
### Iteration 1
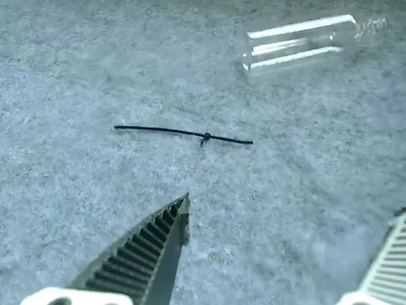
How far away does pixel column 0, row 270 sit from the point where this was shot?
about 0.199 meters
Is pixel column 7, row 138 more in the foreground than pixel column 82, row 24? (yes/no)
yes
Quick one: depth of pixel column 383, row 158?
about 0.211 meters
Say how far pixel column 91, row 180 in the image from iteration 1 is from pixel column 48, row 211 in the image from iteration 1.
about 0.036 meters
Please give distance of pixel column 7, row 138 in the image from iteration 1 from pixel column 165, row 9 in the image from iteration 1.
about 0.197 meters

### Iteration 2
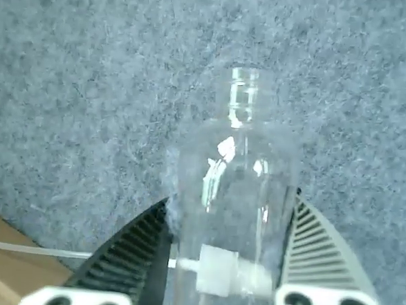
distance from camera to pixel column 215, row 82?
about 0.162 meters
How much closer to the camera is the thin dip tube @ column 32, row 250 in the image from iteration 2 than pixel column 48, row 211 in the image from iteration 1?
0.052 meters

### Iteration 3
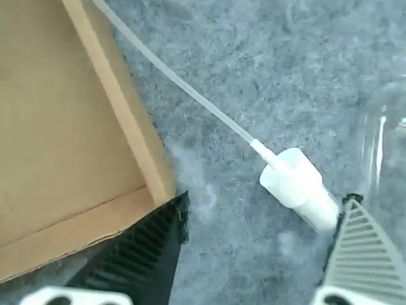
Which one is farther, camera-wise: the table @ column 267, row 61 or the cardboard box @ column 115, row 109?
the table
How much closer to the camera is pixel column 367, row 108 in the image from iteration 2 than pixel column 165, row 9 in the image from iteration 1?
0.174 meters
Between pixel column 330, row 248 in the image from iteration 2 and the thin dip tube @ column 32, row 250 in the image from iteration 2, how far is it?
about 0.150 meters
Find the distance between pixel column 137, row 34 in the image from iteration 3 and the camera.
about 0.140 meters
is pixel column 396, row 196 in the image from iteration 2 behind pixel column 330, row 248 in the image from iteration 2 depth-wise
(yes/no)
yes
